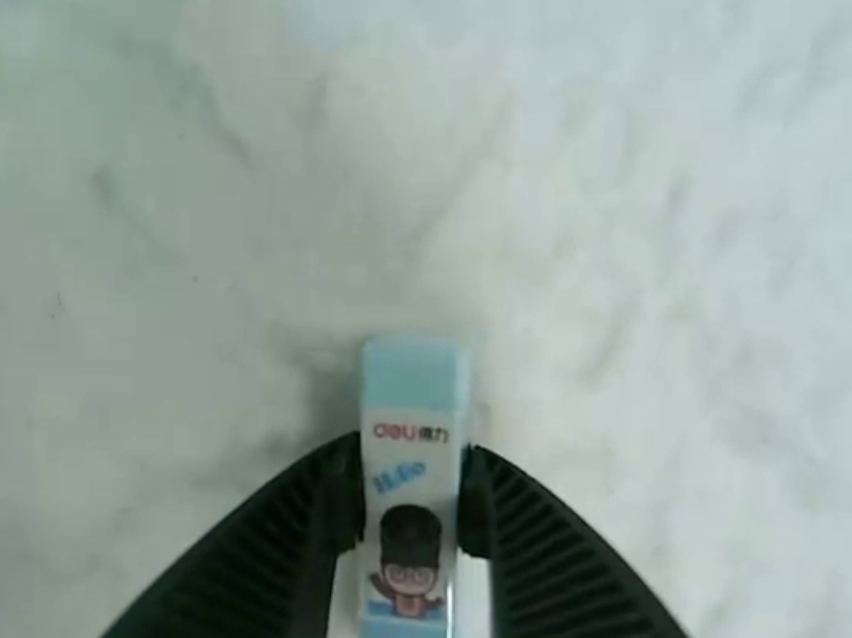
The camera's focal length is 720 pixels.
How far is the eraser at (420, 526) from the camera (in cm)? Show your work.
Physical span ≈ 1.5 cm
Endpoints: (366, 526), (454, 527)
Apparent span = √((454 − 366)² + (527 − 526)²) = 88 px
Depth = focal length × physical span / apparent span = 720 × 1.5 / 88 = 12.3 cm
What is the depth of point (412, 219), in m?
0.124
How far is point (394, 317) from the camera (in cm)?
12.6
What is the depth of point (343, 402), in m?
0.128
